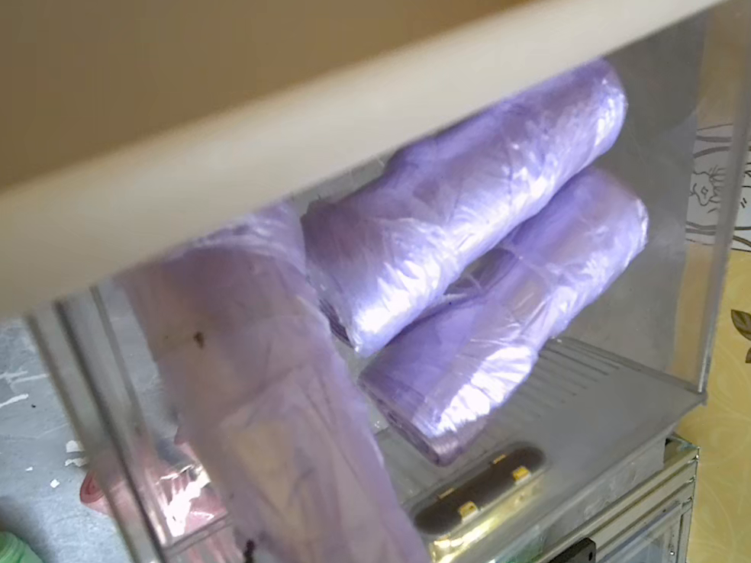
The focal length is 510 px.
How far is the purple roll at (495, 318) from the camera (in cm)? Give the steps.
Actual size: about 10.2 cm
Endpoints: (397, 429), (618, 180)
Size in pixels = sqrt((618 - 397)^2 + (429 - 180)^2) = 333 px
Distance = focal length * actual size / size in pixels = 510 * 10.2 / 333 = 15.6 cm
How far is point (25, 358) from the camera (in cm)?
25.7
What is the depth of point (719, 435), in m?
0.64
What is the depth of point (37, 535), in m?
0.28
